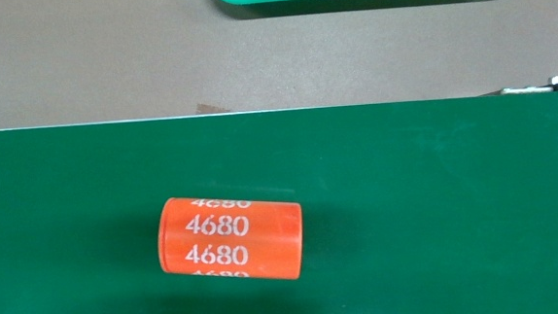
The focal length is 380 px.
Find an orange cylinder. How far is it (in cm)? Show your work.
Position in the image: (209, 237)
Edges: (158, 234), (301, 241)
Span in pixels = √((301 − 158)² + (241 − 234)²) = 143 px
Actual span ≈ 7.8 cm
Depth = focal length × actual span ÷ span in pixels = 380 × 7.8 ÷ 143 = 20.7 cm
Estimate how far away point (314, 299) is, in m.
0.251
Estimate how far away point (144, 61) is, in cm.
30.8
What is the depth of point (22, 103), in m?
0.316
